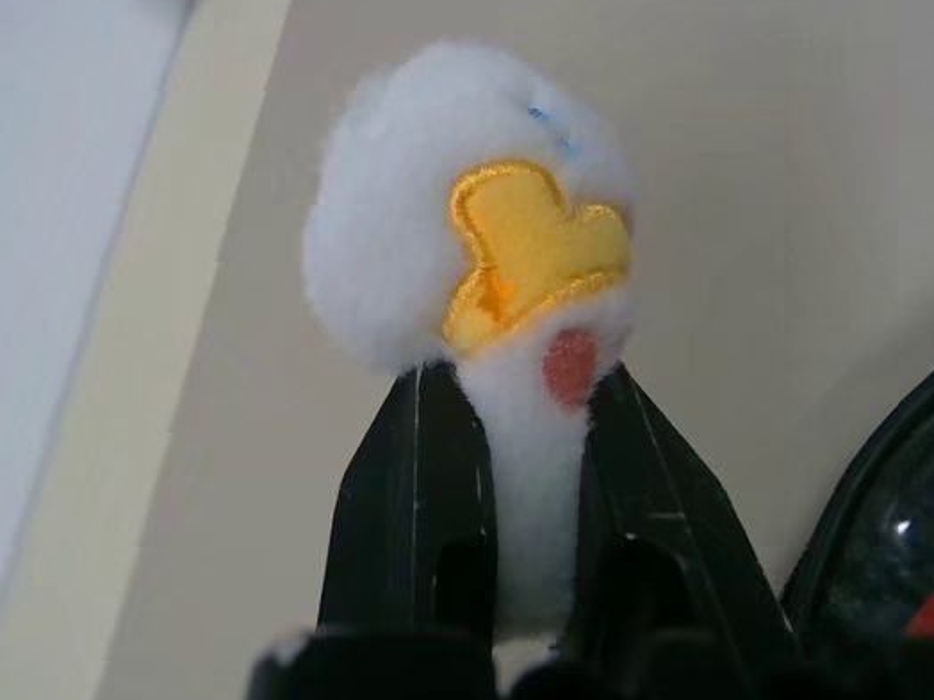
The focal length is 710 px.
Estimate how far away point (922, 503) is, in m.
0.127
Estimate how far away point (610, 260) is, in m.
0.074
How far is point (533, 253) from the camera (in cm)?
7.2
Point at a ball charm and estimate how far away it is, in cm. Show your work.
Location: (471, 209)
Edge pixels: (313, 306), (611, 368)
Span in the image = sqrt((611 - 313)^2 + (368 - 306)^2) = 304 px
Actual span ≈ 3.5 cm
Distance = focal length * actual span / span in the image = 710 * 3.5 / 304 = 8.2 cm
